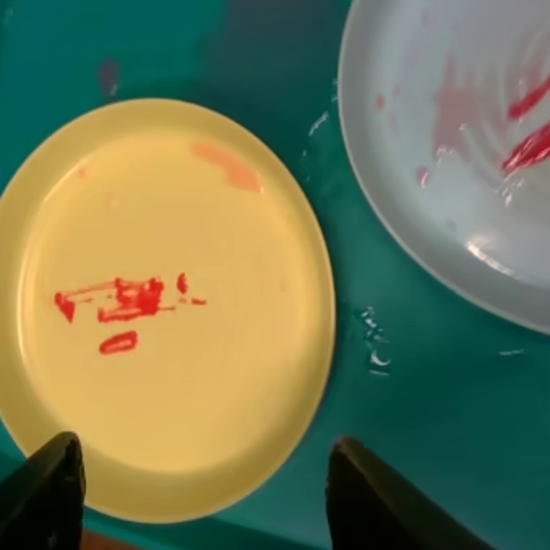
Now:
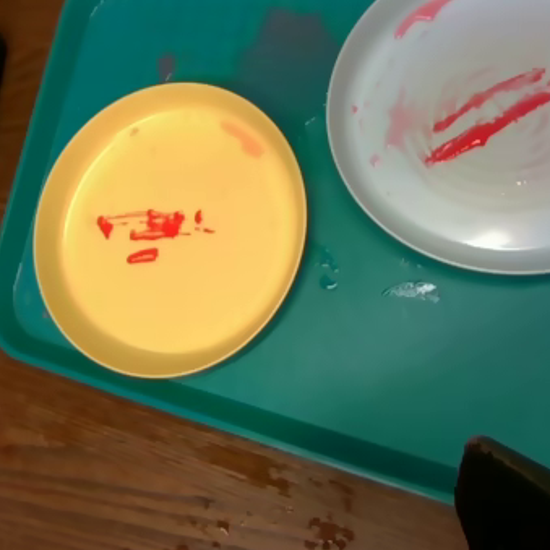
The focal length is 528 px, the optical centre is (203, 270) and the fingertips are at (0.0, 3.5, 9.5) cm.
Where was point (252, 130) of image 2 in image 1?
[235, 152]
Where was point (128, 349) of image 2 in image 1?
[121, 470]
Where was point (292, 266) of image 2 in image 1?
[324, 344]
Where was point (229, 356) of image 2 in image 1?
[263, 481]
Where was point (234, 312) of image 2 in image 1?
[248, 411]
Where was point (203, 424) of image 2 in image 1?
out of view
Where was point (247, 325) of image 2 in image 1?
[274, 432]
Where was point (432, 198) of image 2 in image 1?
[520, 225]
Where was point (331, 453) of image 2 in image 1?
out of view
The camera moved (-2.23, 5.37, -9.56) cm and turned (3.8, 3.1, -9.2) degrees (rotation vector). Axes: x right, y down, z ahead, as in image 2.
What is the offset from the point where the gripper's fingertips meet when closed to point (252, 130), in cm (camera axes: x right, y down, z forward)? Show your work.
Same point in image 1: (235, 152)
Lens distortion: small
Without the rotation = (235, 152) rotated by (-3.8, -3.1, 9.2) degrees = (222, 193)
Shift in y = 193 - 130 = 63 px
Pixels from centre = 193 - 270 = -77 px
Depth = (focal length * move down - pixels from centre * move ahead) / shift = (528 * 5.37 - (-77) * (-9.56)) / 63 = (2835.36 - 736.12) / 63 = 2099.24 / 63 = 33.3 cm
Right of the camera = (x - centre x) * depth / focal length = (252 - 203) * 33.3 / 528 = 3.1 cm
Down from the camera = (y - centre y) * depth / focal length = (130 - 270) * 33.3 / 528 = -8.8 cm
Offset = (right, down, depth) - fingertips = (3.1, -8.8, 33.3) - (0.0, 3.5, 9.5) = (3.1, -12.3, 23.8) cm
Between the fingers? no
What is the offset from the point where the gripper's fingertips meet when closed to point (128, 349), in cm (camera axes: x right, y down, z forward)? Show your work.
Same point in image 1: (121, 470)
Lens distortion: small
Without the rotation = (121, 470) rotated by (-3.8, -3.1, 9.2) degrees = (54, 495)
Shift in y = 495 - 349 = 146 px
Pixels from centre = 495 - 270 = 225 px
Depth = (focal length * move down - pixels from centre * move ahead) / shift = (528 * 5.37 - 225 * (-9.56)) / 146 = (2835.36 - (-2151)) / 146 = 4986.36 / 146 = 34.2 cm
Right of the camera = (x - centre x) * depth / focal length = (128 - 203) * 34.2 / 528 = -4.9 cm
Down from the camera = (y - centre y) * depth / focal length = (349 - 270) * 34.2 / 528 = 5.1 cm
Offset = (right, down, depth) - fingertips = (-4.9, 5.1, 34.2) - (0.0, 3.5, 9.5) = (-4.9, 1.6, 24.7) cm
Between the fingers? no
